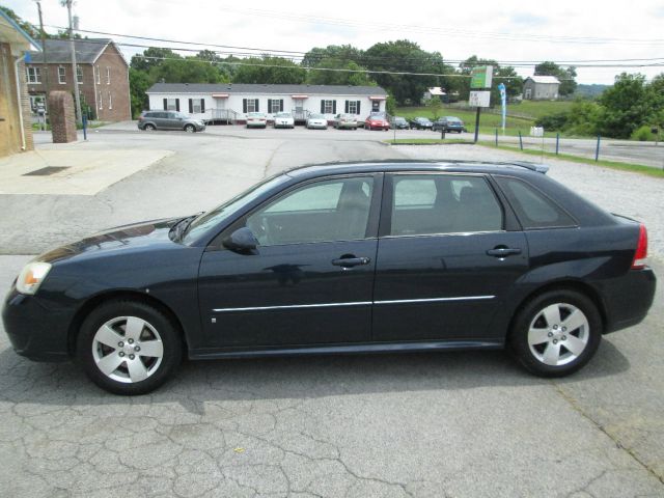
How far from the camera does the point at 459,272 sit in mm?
4082

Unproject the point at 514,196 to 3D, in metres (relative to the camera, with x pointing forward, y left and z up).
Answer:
(4.30, -1.37, 0.39)

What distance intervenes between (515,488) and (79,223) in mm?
8938

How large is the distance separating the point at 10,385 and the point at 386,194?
3032mm

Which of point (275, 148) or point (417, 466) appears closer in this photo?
point (417, 466)

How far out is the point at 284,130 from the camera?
5194 centimetres

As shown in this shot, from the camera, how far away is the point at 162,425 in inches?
141

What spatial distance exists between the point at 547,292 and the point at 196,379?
2.67 metres

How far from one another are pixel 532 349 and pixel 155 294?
2.73 metres

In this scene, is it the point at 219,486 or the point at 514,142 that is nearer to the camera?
the point at 219,486

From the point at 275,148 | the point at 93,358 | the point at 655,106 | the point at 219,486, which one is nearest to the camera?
the point at 219,486

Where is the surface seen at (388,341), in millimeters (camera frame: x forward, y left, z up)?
(4141, -410, -673)

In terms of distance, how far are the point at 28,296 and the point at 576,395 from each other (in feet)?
12.6

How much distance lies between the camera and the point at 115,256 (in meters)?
3.95

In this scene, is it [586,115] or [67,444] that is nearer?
[67,444]

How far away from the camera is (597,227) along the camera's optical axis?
14.1 ft

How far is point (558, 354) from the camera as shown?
4.21 metres

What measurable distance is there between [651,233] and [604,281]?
6.24 m

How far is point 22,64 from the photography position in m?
20.5

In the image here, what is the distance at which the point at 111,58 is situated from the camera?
6600cm

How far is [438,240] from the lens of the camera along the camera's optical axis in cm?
413

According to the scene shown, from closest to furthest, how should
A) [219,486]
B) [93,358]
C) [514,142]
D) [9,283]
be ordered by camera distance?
1. [219,486]
2. [93,358]
3. [9,283]
4. [514,142]

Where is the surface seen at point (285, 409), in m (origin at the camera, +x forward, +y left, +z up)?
(3.79, 0.31, -1.06)
